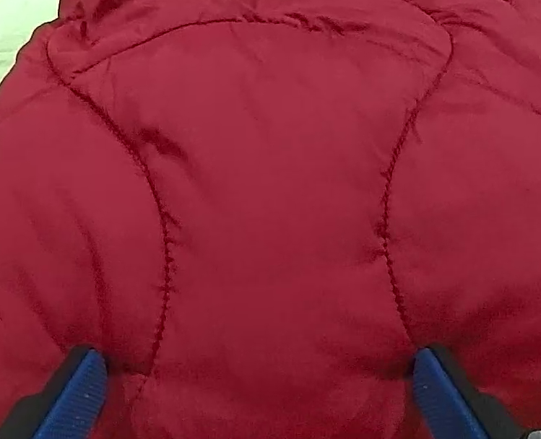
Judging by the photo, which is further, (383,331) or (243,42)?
(243,42)

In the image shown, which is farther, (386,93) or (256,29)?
(256,29)

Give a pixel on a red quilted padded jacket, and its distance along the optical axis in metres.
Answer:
[280, 205], 0.112 metres

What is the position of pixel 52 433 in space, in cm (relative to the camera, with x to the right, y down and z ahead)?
(-4.3, 4.2, 7.3)

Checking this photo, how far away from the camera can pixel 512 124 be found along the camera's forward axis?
5.15 inches

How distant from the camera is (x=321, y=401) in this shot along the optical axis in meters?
0.098

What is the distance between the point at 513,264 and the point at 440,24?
0.133m

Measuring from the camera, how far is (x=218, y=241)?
108mm

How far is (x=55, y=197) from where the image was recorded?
0.381 feet

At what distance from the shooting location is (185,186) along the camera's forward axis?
115 millimetres

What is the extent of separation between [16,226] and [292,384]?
8.7cm

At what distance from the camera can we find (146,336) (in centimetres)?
10.1

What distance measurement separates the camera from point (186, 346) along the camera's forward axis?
0.328ft

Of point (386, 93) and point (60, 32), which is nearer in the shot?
point (386, 93)

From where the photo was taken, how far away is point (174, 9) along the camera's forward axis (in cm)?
16.5

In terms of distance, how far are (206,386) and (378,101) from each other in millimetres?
96

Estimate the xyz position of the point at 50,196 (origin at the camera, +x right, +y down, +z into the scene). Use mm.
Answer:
(-63, -7, 116)
